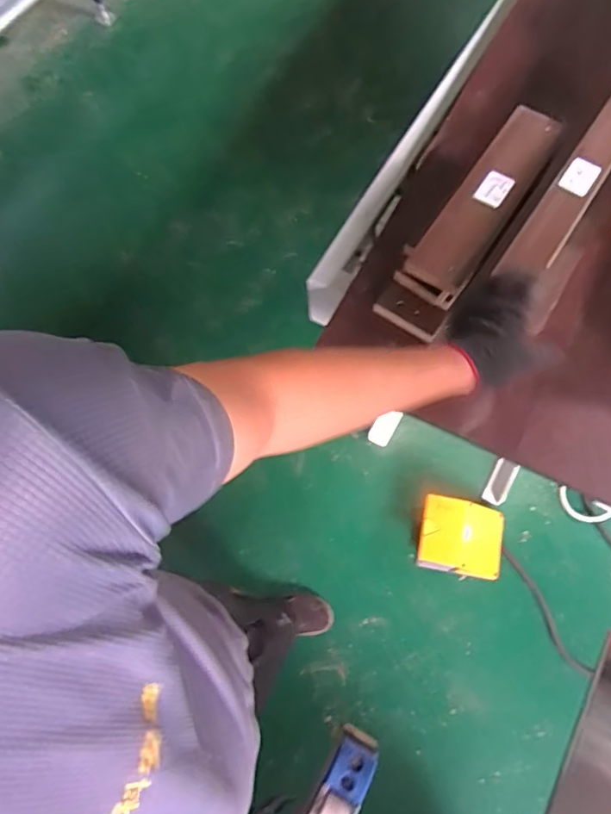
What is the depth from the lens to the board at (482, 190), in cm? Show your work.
Edges: (546, 115), (424, 284)
Actual size across the line of sight ≈ 32.0 cm
Size in pixels = √((546 - 424)² + (284 - 115)²) = 208 px
Focal length ≈ 550 px
Distance = focal length × actual size / size in pixels = 550 × 32.0 / 208 = 84.6 cm
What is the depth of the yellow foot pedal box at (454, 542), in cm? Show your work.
Edges: (418, 531), (502, 544)
Actual size across the line of sight ≈ 22.6 cm
Size in pixels = √((502 - 418)² + (544 - 531)²) = 85 px
Distance = focal length × actual size / size in pixels = 550 × 22.6 / 85 = 146.2 cm
